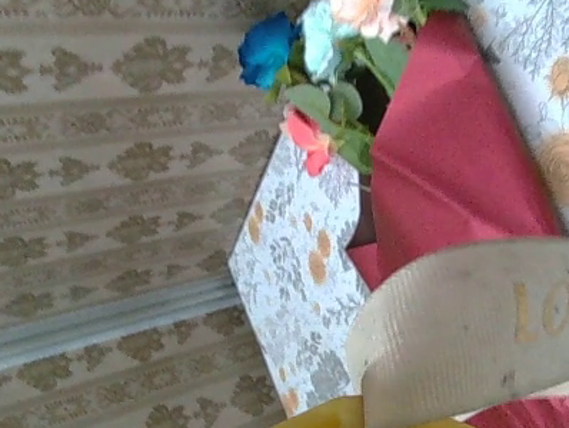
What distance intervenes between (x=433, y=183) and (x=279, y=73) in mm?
185

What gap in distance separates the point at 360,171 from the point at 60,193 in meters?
0.341

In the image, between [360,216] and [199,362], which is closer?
[360,216]

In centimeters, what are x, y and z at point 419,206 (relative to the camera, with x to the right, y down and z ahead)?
(9.3, -0.5, 37.7)

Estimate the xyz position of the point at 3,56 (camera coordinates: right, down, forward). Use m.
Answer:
(-0.219, -0.124, 0.466)

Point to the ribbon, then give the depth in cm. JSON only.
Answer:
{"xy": [503, 314], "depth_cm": 8.8}

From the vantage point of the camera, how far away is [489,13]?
1.173 ft

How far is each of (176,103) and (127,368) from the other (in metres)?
0.482

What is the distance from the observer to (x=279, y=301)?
776 millimetres

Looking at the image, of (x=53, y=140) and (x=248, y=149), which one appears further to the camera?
(x=248, y=149)

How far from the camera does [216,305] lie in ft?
3.189

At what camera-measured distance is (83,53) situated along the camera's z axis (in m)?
0.488

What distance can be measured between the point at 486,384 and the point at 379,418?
20 millimetres

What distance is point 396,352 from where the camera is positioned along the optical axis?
0.084m

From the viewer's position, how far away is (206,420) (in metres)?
0.873

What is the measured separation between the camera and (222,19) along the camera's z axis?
505 mm

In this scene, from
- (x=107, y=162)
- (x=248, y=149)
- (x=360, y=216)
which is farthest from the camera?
(x=248, y=149)

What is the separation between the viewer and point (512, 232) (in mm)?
322
